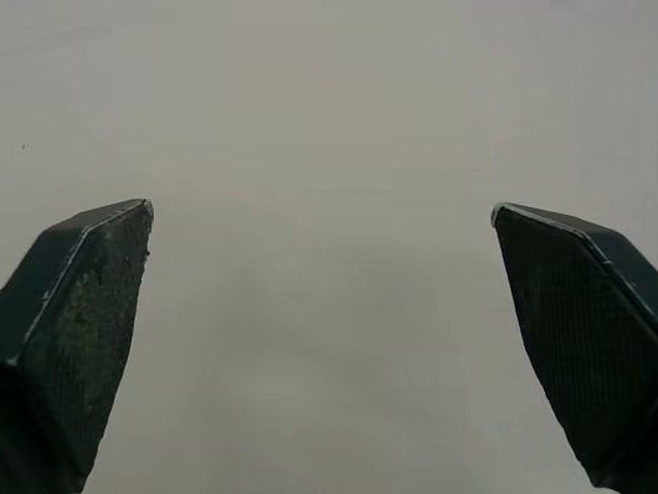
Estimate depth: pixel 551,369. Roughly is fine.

3 in.

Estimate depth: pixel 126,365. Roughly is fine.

3 in.

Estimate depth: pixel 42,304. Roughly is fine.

2 in.

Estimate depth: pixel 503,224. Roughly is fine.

4 in.

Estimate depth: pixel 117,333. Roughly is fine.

3 in.

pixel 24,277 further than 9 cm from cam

Nope.

